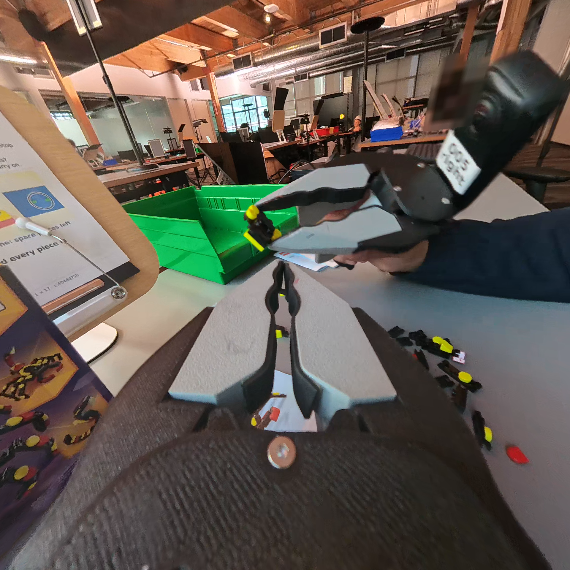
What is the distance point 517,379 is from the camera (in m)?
0.18

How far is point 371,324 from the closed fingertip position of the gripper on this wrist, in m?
0.08

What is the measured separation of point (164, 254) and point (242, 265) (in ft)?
0.46

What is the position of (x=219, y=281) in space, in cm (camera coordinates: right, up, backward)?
(-9.8, 0.5, -35.7)

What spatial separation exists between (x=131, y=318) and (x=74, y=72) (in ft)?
23.00

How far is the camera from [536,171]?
81.2cm

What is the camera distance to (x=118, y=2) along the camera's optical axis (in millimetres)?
3593

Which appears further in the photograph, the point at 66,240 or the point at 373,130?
the point at 373,130

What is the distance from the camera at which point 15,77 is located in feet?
14.89

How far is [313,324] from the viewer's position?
0.287 ft

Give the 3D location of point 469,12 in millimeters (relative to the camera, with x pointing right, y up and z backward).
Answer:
(3555, 5248, -4607)

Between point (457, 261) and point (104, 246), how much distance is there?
15.14 inches

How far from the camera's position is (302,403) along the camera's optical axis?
0.255ft

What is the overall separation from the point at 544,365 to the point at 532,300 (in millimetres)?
112

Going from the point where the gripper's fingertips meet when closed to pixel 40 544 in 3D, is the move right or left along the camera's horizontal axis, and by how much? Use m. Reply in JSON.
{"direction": "left", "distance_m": 0.042}

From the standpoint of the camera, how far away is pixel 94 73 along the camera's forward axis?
4989mm

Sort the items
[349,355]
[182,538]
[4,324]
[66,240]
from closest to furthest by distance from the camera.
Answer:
[182,538] → [349,355] → [4,324] → [66,240]

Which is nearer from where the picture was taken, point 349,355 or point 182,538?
point 182,538

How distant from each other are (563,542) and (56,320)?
33.2 cm

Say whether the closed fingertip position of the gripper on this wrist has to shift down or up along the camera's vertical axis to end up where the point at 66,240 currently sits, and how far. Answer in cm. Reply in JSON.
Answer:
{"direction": "up", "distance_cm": 2.6}

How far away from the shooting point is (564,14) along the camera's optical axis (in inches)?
151.09

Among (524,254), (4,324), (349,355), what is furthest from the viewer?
(524,254)

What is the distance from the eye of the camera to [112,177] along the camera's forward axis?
167.8 centimetres

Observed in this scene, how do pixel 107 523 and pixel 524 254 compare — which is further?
pixel 524 254

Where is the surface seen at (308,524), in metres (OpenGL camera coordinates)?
(0.004, -0.041, -0.041)

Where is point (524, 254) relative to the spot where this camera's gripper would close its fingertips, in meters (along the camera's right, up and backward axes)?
(0.257, 0.018, -0.104)

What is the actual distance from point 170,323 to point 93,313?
0.09m
